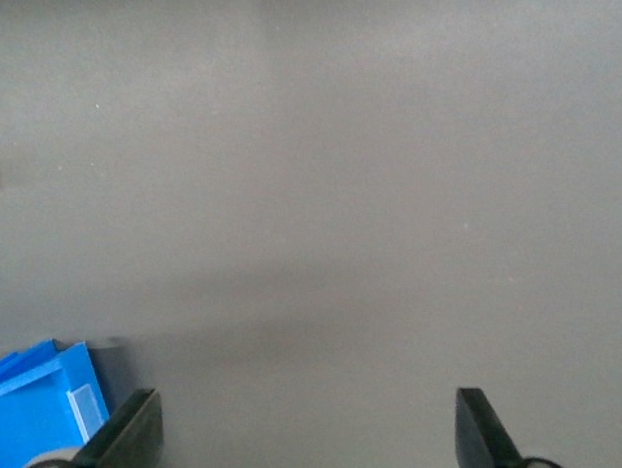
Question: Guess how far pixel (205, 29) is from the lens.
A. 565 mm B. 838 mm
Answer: A

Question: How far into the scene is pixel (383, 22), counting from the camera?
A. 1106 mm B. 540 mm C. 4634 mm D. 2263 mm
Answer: B

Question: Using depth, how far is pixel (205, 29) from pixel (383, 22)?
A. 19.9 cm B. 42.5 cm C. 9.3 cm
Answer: A

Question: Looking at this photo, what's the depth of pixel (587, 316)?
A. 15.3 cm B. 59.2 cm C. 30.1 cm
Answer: B

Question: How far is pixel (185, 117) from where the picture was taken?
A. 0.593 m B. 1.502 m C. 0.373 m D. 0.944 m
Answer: A

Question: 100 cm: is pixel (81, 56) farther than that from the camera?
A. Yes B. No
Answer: B

